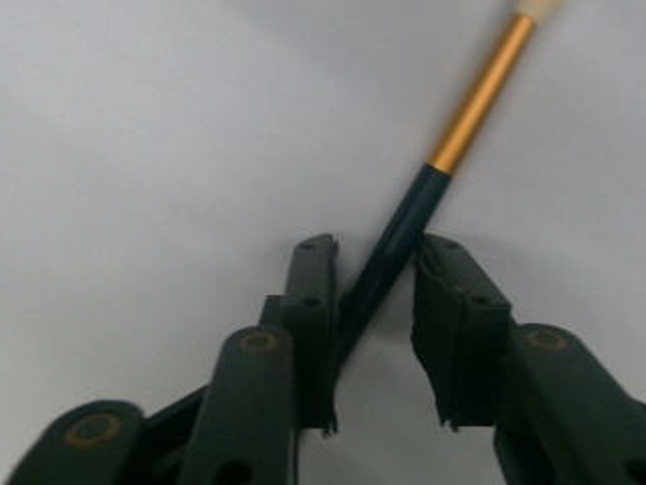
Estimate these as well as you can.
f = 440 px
Prompt: For this image, determine the depth of the point at <99, 245>.
Response: 10.7 cm

Prompt: I'm checking: the point at <15, 154> further than 20 cm from the camera?
Response: No

Prompt: Distance of the point at <376, 104> from the lens?
Response: 9.8 cm

